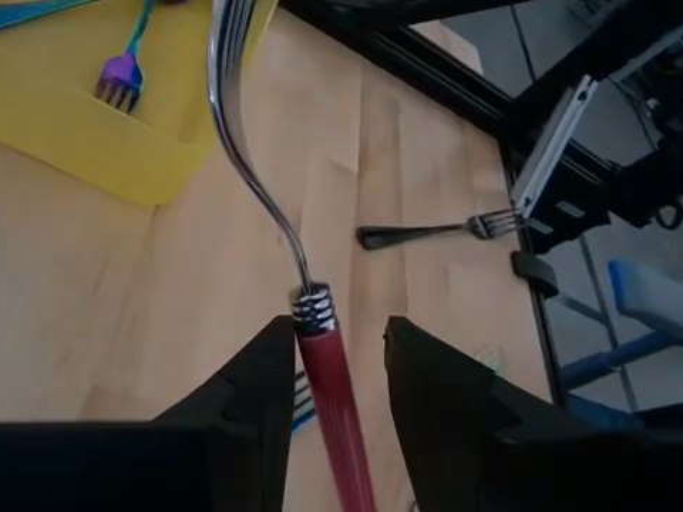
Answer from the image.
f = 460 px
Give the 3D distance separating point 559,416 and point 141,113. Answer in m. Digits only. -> 0.287
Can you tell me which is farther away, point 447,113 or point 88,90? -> point 447,113
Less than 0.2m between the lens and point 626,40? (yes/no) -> No
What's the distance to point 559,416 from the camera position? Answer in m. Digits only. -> 0.065
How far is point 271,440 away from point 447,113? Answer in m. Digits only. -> 0.496
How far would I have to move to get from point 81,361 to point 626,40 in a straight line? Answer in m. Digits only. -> 0.511
